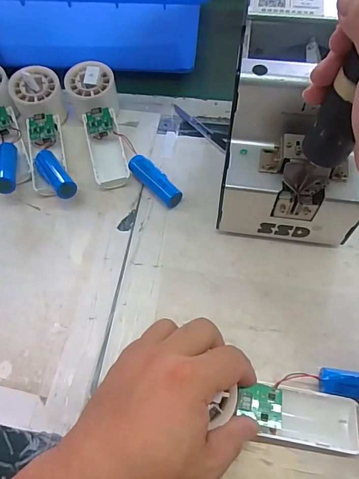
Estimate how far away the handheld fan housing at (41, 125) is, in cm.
40.6
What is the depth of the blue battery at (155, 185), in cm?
40.4
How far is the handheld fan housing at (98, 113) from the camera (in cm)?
41.5
